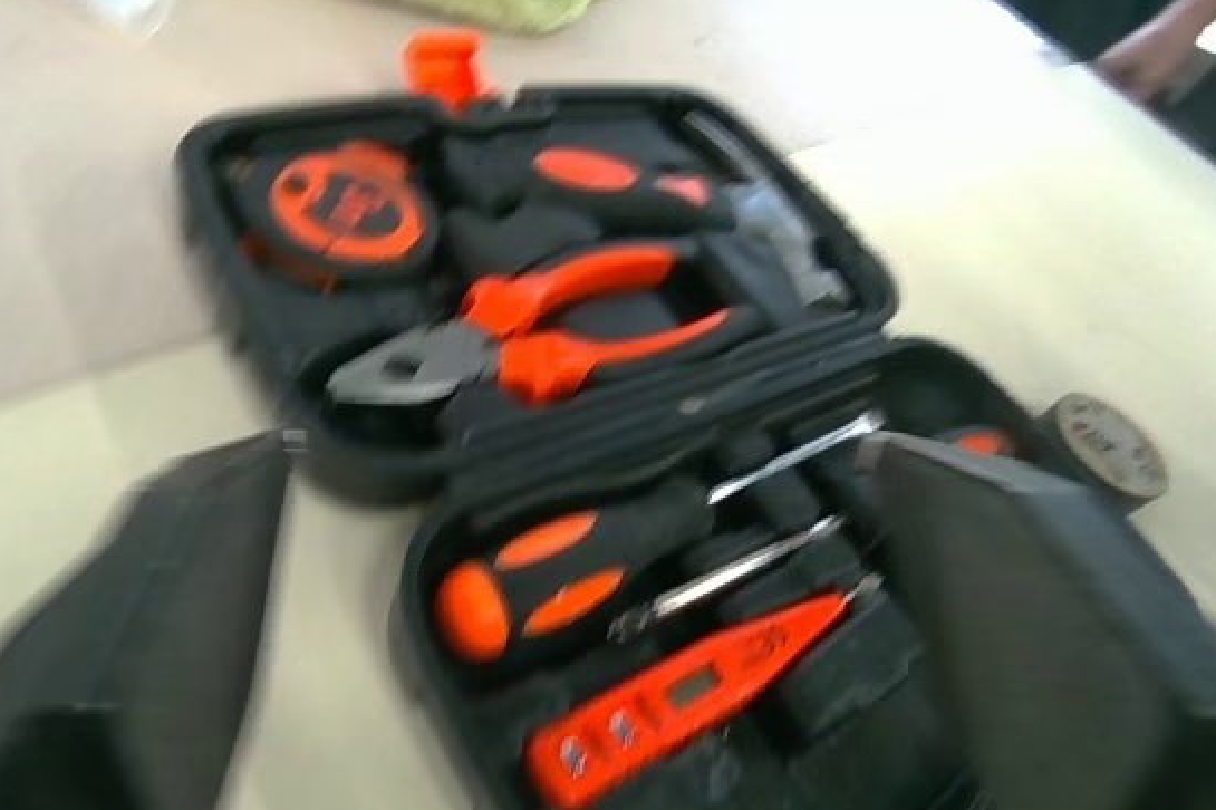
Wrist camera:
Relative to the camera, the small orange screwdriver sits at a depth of 203 millimeters.
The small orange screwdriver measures 18 millimeters across.
